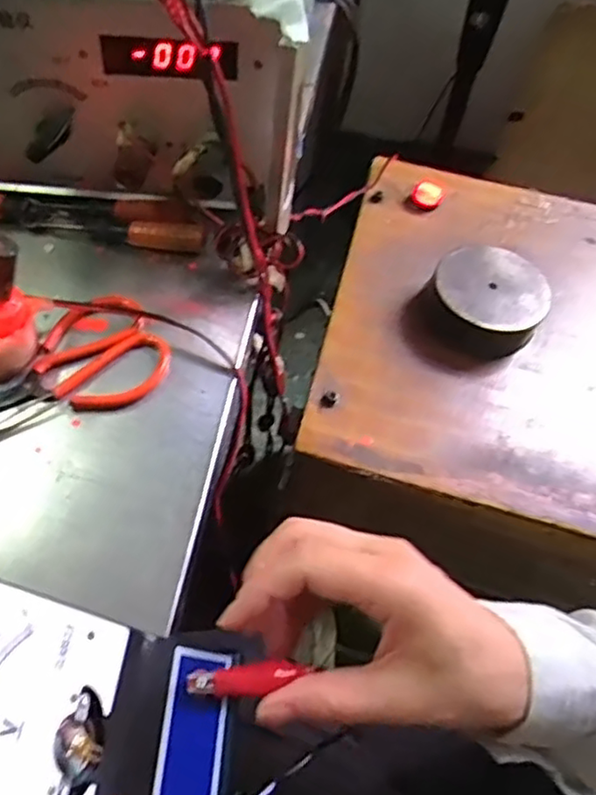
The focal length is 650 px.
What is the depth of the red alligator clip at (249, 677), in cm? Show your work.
Edge pixels: (186, 690), (314, 671)
Actual size ≈ 5.6 cm
Apparent size = sqrt((314 - 186)^2 + (690 - 671)^2) = 129 px
Depth = focal length * actual size / apparent size = 650 * 5.6 / 129 = 28.2 cm
